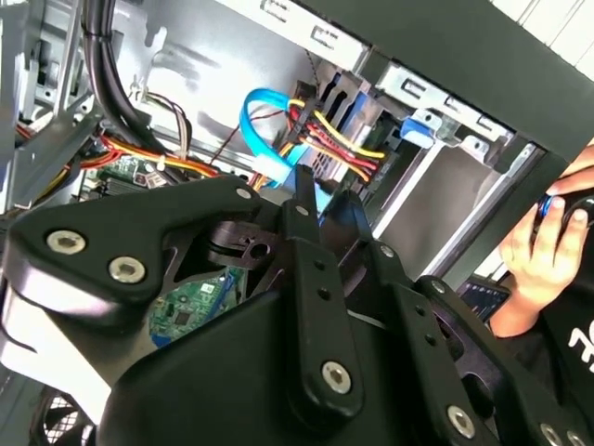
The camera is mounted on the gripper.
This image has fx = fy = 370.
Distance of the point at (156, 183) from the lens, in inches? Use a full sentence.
The point at (156, 183) lies at roughly 12.4 inches from the camera.
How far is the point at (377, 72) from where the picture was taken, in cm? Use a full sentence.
From the viewpoint of this photo, the point at (377, 72) is 15.8 centimetres away.
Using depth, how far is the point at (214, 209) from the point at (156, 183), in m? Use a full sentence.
The 3D distance between the point at (214, 209) and the point at (156, 183) comes to 0.240 metres.
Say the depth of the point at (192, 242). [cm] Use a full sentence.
The point at (192, 242) is at a depth of 10.3 centimetres.
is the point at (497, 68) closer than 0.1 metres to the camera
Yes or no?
no
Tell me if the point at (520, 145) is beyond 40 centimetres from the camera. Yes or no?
no
